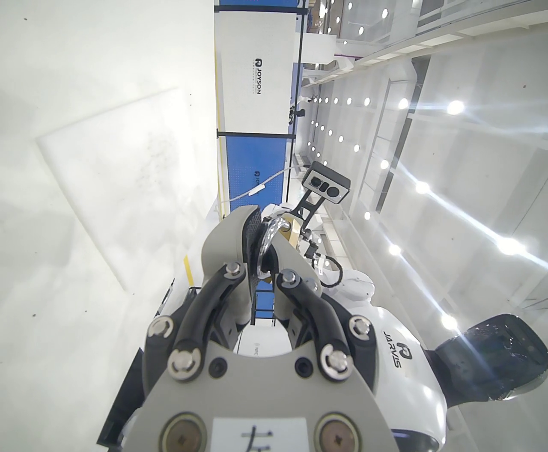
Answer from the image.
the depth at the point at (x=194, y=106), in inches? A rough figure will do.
Approximately 17 inches
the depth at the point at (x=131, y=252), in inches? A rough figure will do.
Approximately 10 inches
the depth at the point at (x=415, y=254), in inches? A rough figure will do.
Approximately 216 inches
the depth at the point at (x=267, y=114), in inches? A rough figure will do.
Approximately 110 inches
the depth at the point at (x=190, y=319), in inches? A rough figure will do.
Approximately 3 inches
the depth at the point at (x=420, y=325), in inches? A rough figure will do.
Approximately 206 inches
